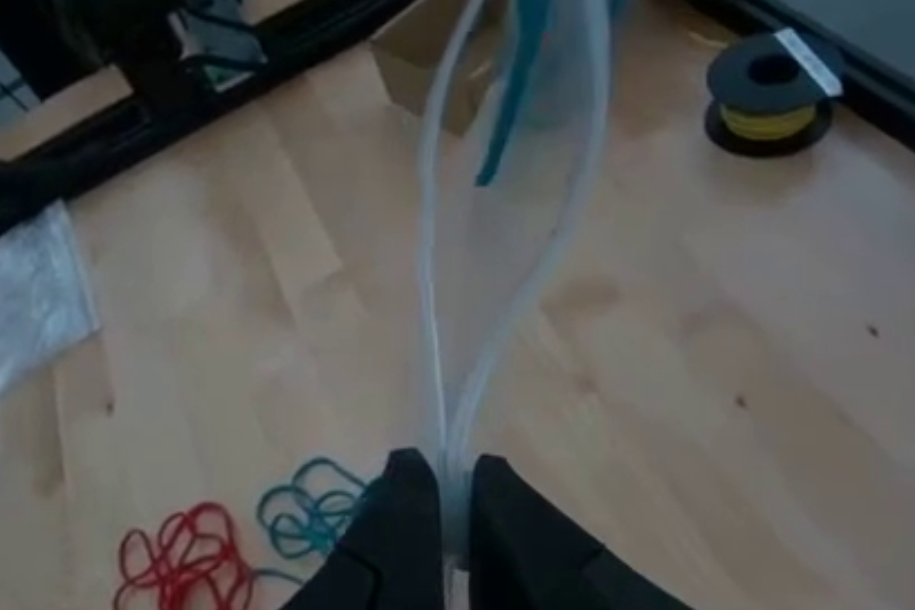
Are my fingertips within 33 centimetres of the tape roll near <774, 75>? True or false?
False

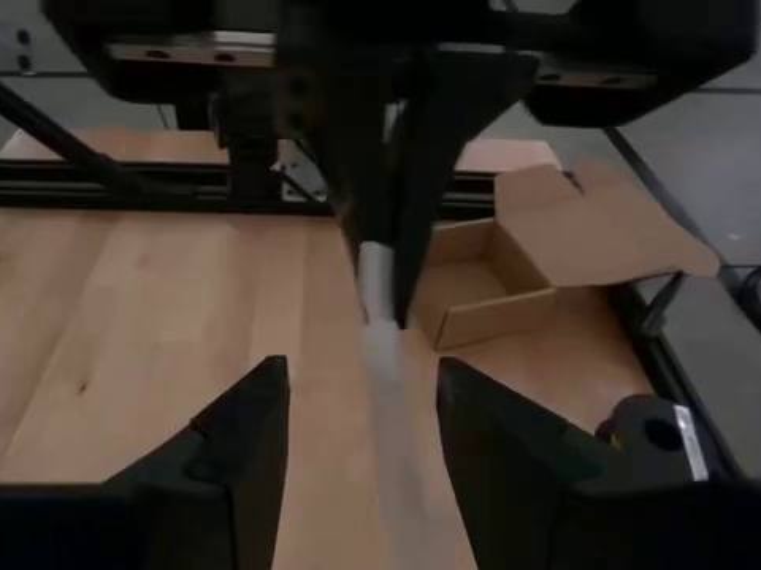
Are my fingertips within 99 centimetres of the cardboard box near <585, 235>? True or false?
True

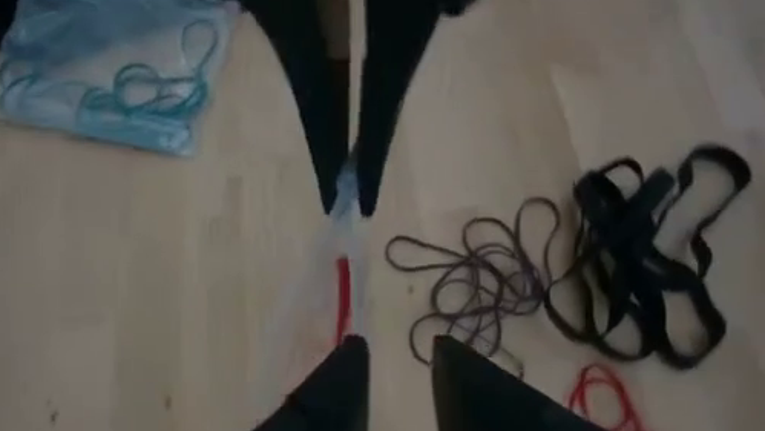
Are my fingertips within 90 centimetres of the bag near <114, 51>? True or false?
True

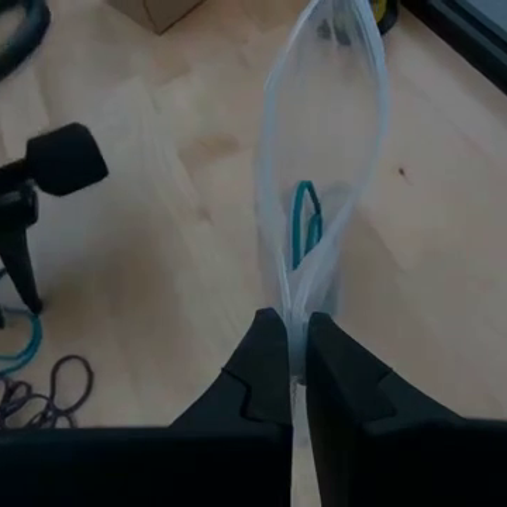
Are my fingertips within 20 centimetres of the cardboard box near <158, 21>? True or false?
False

